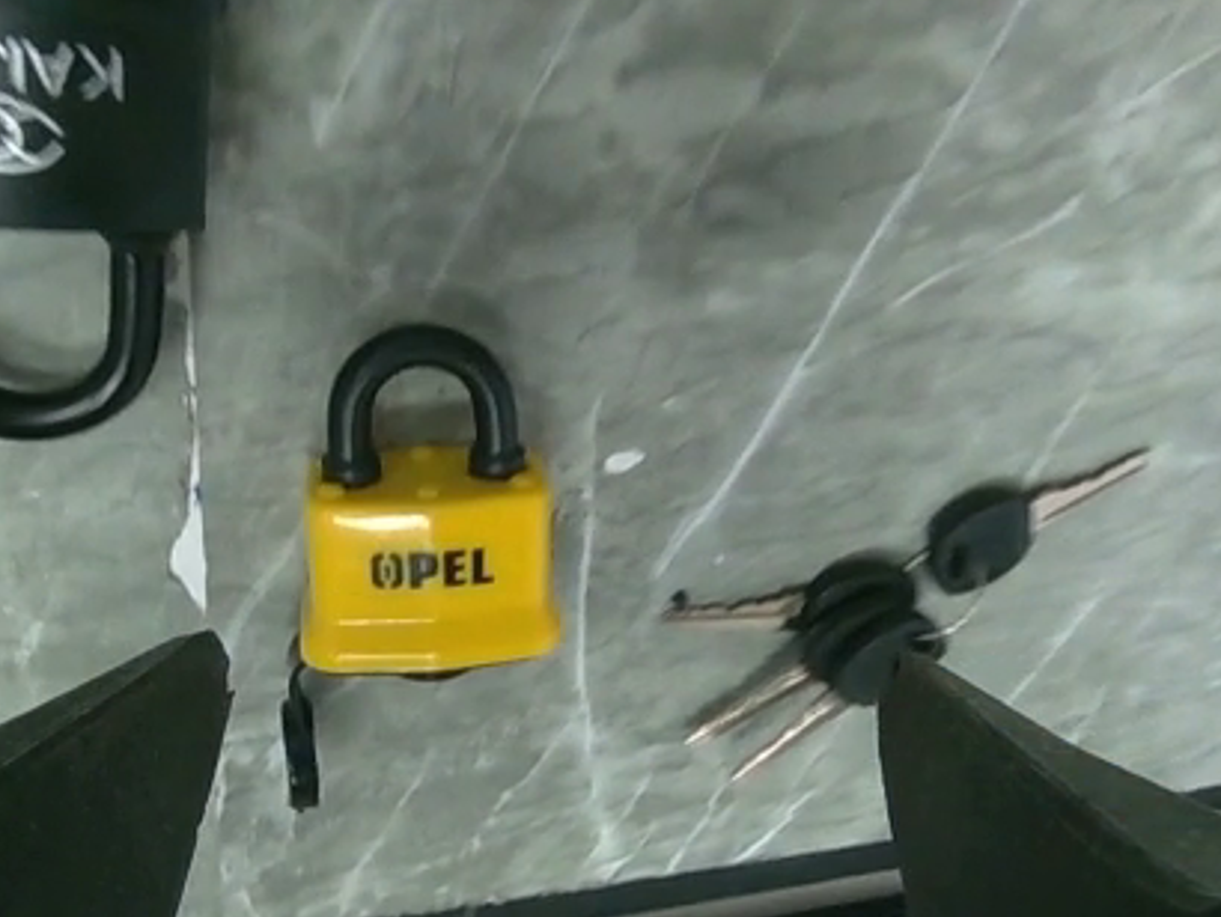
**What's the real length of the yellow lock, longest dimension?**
6.3 cm.

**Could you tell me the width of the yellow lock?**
4.3 cm.

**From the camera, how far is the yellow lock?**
20.8 cm.

